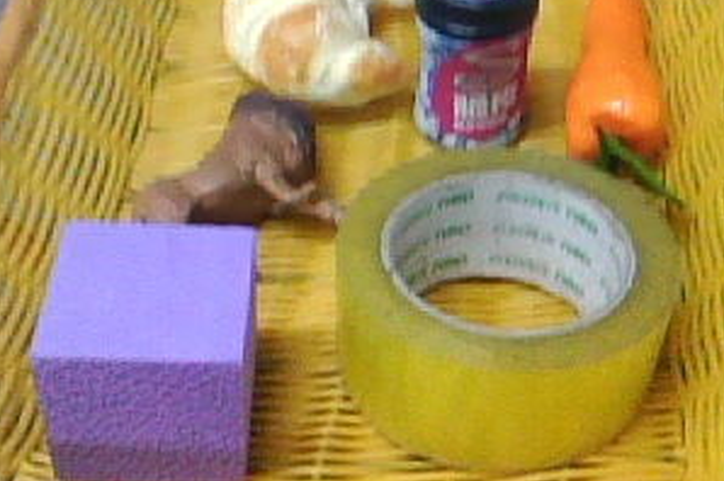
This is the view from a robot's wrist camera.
To line the tape at pixel (474,397) up horizontally with the purple sponge block at pixel (144,338) in the image, which way should it slide, right or left?
A) right
B) left
Answer: B)
Panning which way, right or left, would carry the tape at pixel (474,397) out of view before it ever reaches the centre?
A) right
B) left
Answer: B)
Would the purple sponge block at pixel (144,338) have to move leftward in the picture to reach its centre?
A) yes
B) no
Answer: B)
